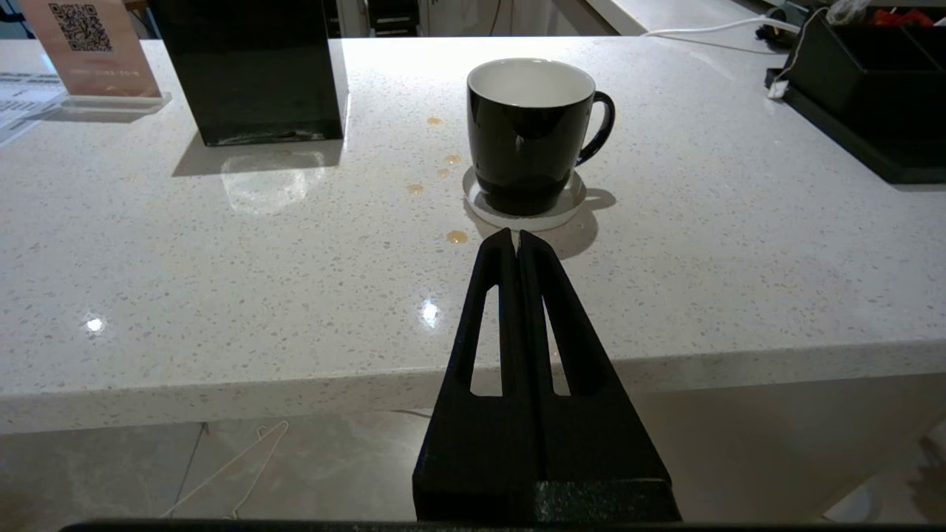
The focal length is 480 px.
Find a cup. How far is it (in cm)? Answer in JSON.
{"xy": [531, 133], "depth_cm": 32.5}
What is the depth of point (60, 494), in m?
1.081
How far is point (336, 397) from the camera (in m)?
0.287
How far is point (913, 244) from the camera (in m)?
0.374
